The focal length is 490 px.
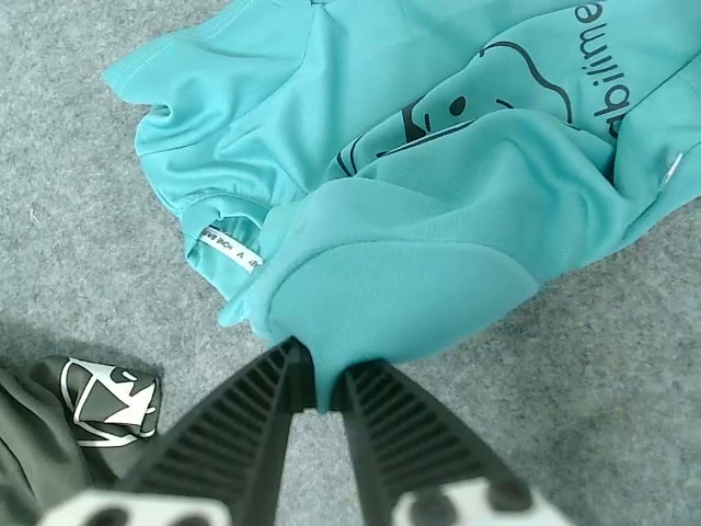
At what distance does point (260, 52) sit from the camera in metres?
0.266

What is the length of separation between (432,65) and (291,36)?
0.076 m

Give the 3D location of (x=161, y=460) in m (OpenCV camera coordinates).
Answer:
(-0.032, 0.034, 0.085)

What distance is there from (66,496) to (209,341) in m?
0.108

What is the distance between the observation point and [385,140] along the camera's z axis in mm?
248

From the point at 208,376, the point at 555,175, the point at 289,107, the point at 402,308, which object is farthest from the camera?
the point at 208,376

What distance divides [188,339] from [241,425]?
0.215 metres

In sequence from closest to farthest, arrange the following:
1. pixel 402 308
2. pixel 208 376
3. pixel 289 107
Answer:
pixel 402 308 < pixel 289 107 < pixel 208 376

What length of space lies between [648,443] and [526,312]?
0.093 m

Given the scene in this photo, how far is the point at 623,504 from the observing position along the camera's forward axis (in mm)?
264

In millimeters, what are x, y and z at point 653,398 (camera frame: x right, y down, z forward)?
(162, 71, 264)

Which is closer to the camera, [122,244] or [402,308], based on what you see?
[402,308]

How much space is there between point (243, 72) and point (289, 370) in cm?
19.6

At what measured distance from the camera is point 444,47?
25.9cm

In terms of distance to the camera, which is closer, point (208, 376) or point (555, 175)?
point (555, 175)

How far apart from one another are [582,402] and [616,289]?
0.064 meters

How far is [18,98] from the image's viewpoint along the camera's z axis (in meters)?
0.318

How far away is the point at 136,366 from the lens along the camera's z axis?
30.2cm

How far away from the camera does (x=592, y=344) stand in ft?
0.881

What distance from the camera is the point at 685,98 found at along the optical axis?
9.02 inches

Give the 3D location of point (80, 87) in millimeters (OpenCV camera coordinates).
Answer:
(-169, -112, 312)

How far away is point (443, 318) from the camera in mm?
137
